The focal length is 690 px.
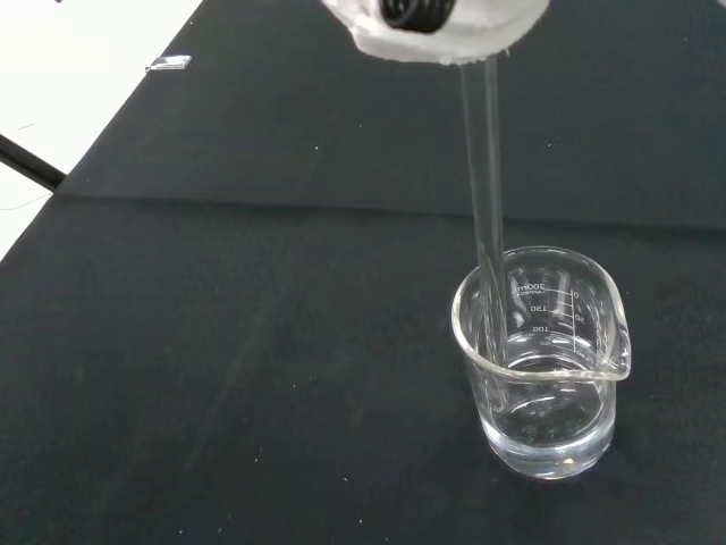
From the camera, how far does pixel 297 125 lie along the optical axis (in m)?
0.58

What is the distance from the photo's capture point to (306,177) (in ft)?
1.74

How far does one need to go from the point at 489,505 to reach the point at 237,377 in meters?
0.17

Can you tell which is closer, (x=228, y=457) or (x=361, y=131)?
(x=228, y=457)

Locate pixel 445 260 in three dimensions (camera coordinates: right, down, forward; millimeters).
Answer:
(50, -9, 443)

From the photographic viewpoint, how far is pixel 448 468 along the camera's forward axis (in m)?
0.35

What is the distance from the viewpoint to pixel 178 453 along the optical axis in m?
0.40

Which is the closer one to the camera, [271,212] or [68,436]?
[68,436]

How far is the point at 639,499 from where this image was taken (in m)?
0.32

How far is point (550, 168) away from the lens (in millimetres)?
472

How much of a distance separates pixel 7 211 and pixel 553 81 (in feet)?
6.26

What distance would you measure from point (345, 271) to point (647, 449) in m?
0.21

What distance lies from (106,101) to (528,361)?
2198 mm

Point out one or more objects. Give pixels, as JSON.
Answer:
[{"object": "beaker", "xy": [547, 375]}, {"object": "clear glass rod", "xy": [487, 192]}]

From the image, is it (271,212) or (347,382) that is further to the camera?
(271,212)

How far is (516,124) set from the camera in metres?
0.51

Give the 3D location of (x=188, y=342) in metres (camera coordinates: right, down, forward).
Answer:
(-0.115, 0.044, 0.451)

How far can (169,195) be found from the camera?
556 mm
